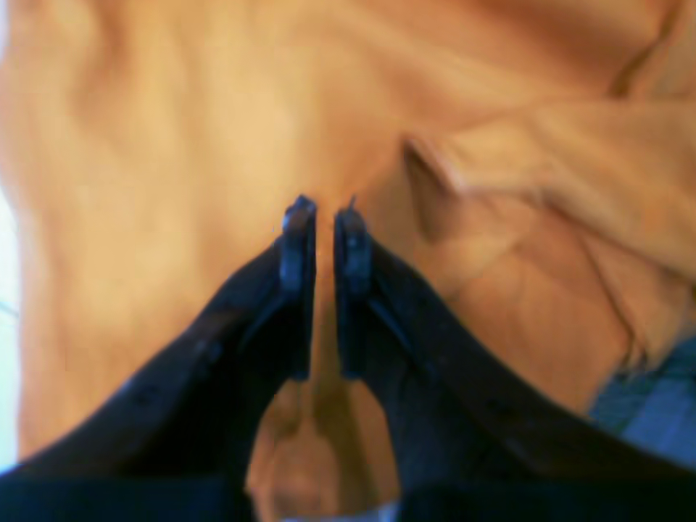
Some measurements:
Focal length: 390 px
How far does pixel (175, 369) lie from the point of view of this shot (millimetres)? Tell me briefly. The camera sees pixel (175, 369) at a depth of 63 millimetres.
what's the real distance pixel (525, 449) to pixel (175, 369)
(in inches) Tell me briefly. From pixel (525, 449) to pixel (175, 369) it is 2.1 inches.
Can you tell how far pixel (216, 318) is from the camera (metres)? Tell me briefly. The range from the camera to pixel (216, 318) is 0.075 metres.
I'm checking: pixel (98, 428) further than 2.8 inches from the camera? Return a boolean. False
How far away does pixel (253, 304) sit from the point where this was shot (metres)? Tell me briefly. Pixel (253, 304) has a depth from the camera of 0.078 metres.
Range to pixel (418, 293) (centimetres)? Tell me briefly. Pixel (418, 293) is at a depth of 8.1 centimetres.
